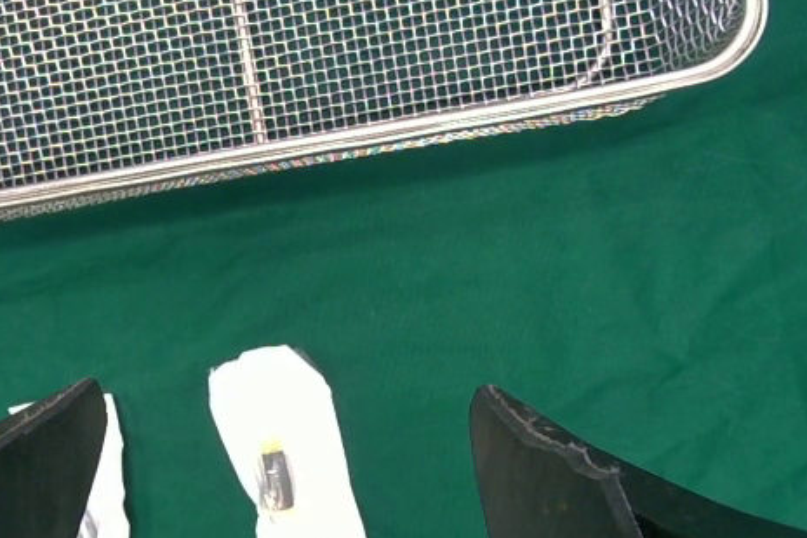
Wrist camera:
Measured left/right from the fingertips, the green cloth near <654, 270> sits 0.156 m right.
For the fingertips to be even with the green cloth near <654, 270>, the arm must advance 0.127 m.
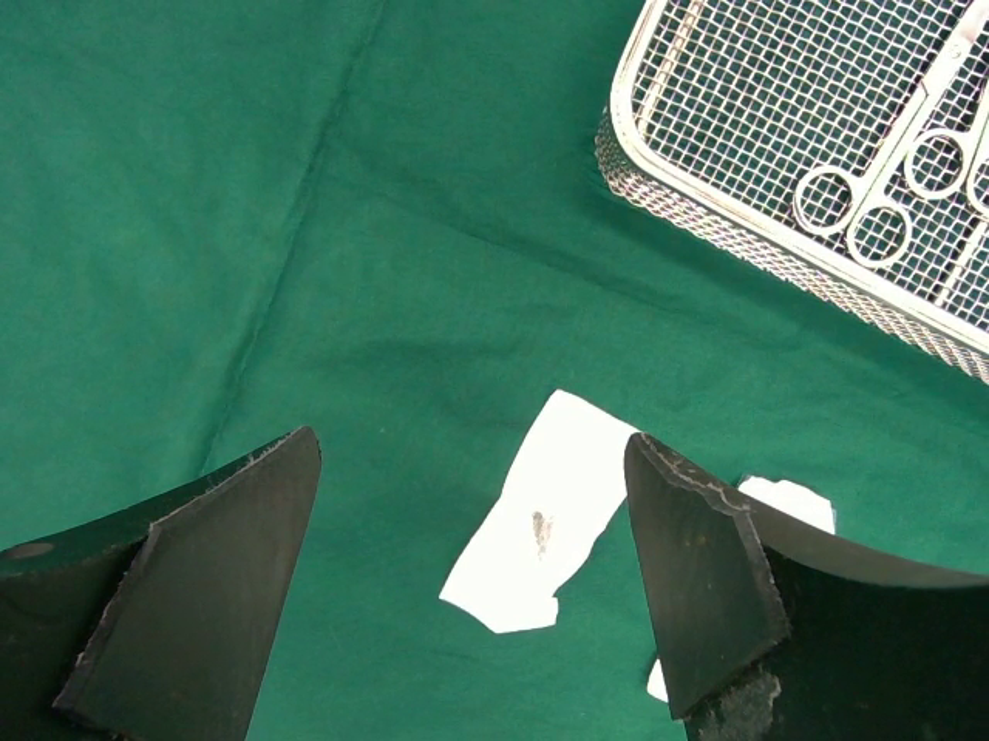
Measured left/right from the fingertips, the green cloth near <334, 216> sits 0.064 m left.
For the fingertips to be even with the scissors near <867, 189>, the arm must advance 0.138 m.
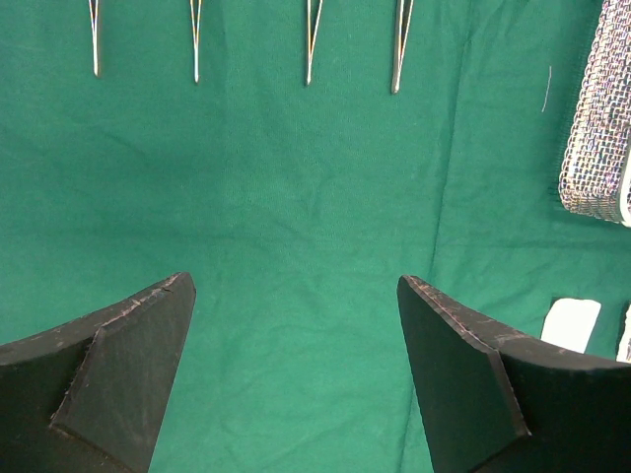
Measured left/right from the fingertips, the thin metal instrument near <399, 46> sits 0.073 m right.
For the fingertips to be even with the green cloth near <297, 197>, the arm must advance 0.136 m.
